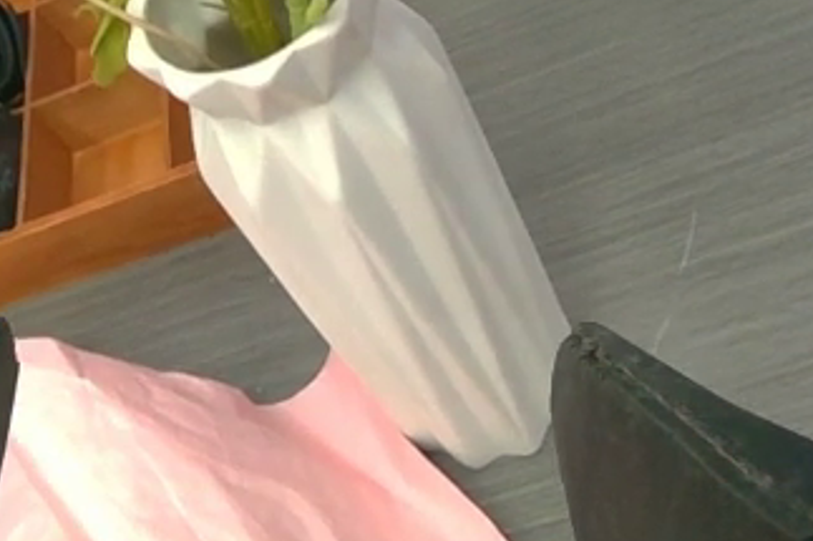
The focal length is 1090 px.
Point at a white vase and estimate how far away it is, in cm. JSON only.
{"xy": [351, 174], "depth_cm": 28.4}
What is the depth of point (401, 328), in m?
0.34
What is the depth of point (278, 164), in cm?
28.3
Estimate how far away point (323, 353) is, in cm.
49.2
